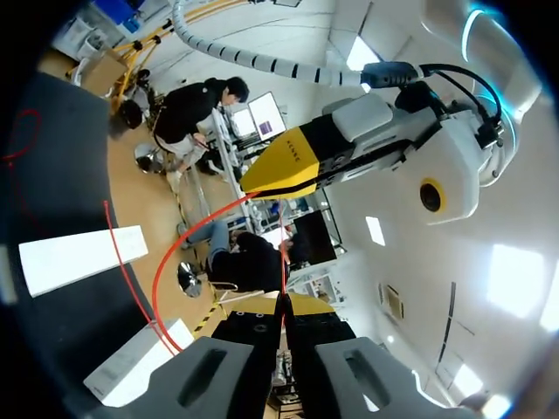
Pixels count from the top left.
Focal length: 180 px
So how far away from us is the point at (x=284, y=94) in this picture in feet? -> 10.9 feet.
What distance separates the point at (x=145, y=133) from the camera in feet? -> 4.7 feet.
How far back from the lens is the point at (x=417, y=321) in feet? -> 7.4 feet.
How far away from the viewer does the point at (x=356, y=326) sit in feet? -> 14.3 feet.
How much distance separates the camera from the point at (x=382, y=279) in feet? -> 12.1 feet.
